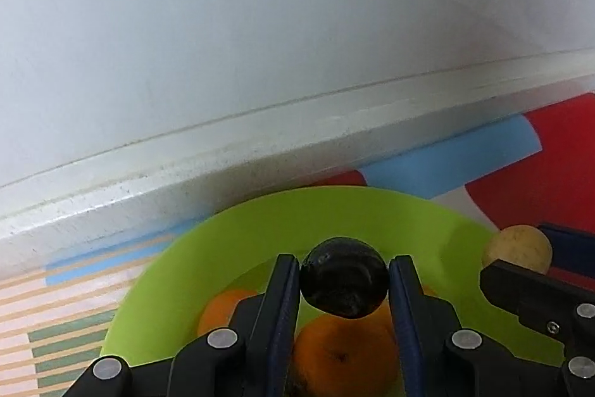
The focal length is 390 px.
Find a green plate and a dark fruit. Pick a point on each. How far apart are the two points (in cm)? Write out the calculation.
Green plate: pixel (230, 251), depth: about 18.1 cm
Dark fruit: pixel (342, 276), depth: about 11.2 cm
Gap across the image: about 5.6 cm
Depth gap = 18.1 - 11.2 = 6.9 cm
Total distance = sqrt(gap across the image^2 + depth gap^2) = sqrt(5.6^2 + 6.9^2) = 8.9 cm
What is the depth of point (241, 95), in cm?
18.5
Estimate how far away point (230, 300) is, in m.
0.140
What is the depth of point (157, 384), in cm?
6.5
